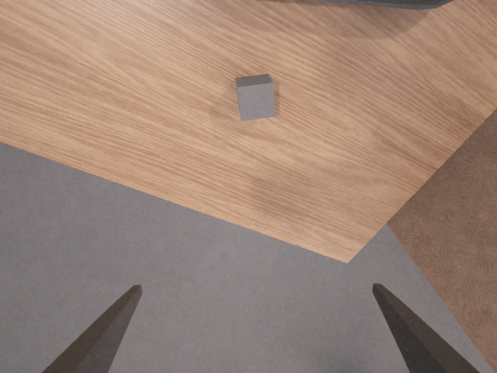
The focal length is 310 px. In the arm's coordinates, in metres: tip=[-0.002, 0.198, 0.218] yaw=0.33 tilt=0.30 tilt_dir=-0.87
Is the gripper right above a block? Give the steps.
Block: at (255, 97)
Spot straight below the gripper: (228, 104)
Error right in the image ~ 0.024 m
Error up in the image ~ 0.016 m
Image right, in the arm's axes = (cos(yaw), sin(yaw)) = (cos(0.33), sin(0.33)) = (0.946, 0.324)
Image up, in the arm's axes = (-sin(yaw), cos(yaw)) = (-0.324, 0.946)
Move = error right * image right + error up * image up = 0.024 * (0.946, 0.324) + 0.016 * (-0.324, 0.946) = (0.018, 0.023) m
New position = tip + move = (-0.002, 0.198) + (0.018, 0.023) = (0.016, 0.221) m
Distance to move = sqrt(0.018**2 + 0.023**2) = 0.029 m
Lined up (within 0.02 m)? 0.029 >= 0.02, so no
